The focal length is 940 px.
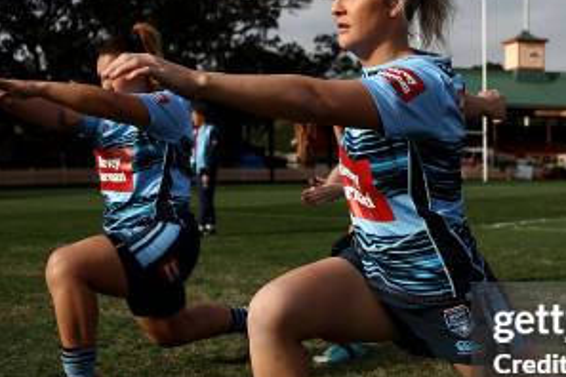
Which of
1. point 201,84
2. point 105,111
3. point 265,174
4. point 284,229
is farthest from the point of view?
point 265,174

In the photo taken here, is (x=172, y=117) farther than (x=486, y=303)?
Yes

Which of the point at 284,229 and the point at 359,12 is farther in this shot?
the point at 284,229

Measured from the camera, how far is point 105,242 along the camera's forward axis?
16.9ft

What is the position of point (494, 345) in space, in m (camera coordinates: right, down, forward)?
(0.74, 0.55, 3.24)

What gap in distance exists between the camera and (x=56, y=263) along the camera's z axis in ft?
16.6

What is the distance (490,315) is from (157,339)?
2.63 metres

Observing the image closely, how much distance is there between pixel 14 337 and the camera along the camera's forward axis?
22.4 feet

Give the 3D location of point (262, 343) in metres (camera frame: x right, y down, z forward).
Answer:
(-0.07, 0.51, 3.11)

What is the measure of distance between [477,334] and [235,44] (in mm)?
46712

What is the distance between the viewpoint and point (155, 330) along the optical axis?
17.6ft

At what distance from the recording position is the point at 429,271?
3.21 metres

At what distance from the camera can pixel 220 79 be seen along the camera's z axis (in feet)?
8.71

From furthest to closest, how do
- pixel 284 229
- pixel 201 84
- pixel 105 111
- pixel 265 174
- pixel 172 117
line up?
pixel 265 174
pixel 284 229
pixel 172 117
pixel 105 111
pixel 201 84

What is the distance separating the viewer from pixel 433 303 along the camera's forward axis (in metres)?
3.20

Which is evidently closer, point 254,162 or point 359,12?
point 359,12

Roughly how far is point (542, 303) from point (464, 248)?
15.8 feet

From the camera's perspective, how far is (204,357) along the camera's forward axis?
6.16 metres

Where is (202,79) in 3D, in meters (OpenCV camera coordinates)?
(-0.22, -0.30, 2.61)

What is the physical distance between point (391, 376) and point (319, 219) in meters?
13.0

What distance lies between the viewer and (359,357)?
19.9ft

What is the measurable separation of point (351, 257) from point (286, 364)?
20.4 inches

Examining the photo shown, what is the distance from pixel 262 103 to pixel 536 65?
221 feet
